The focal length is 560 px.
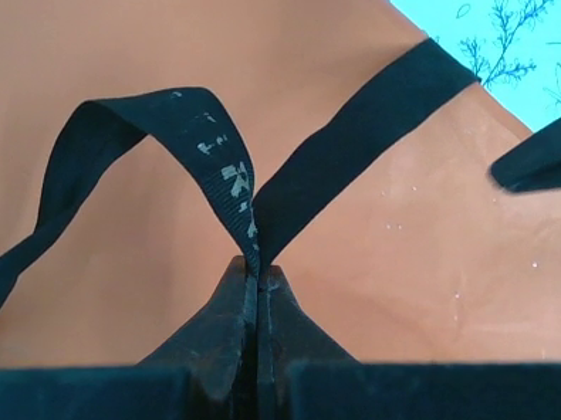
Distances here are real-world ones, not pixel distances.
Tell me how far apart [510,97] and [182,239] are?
0.16 m

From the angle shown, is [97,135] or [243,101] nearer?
[97,135]

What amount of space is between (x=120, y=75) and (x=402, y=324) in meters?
0.14

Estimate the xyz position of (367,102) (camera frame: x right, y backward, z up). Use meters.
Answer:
(0.033, -0.213, 0.041)

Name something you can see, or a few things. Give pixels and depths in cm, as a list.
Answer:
- ribbon [216,162]: 13.6 cm

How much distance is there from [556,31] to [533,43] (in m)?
0.01

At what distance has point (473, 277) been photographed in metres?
0.22

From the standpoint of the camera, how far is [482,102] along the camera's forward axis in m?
0.22

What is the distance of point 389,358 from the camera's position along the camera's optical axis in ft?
0.71

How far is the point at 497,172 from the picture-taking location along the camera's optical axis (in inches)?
5.11

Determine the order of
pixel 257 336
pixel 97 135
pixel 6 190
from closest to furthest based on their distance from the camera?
1. pixel 257 336
2. pixel 97 135
3. pixel 6 190

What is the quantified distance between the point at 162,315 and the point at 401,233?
9.7cm

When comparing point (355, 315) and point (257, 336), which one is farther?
point (355, 315)

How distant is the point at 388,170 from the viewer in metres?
0.22

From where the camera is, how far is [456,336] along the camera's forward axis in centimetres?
21.9

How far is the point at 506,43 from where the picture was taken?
25.1 cm

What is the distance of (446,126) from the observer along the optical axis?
8.56 inches

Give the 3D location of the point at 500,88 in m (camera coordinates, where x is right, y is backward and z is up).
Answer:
(0.098, -0.252, 0.054)
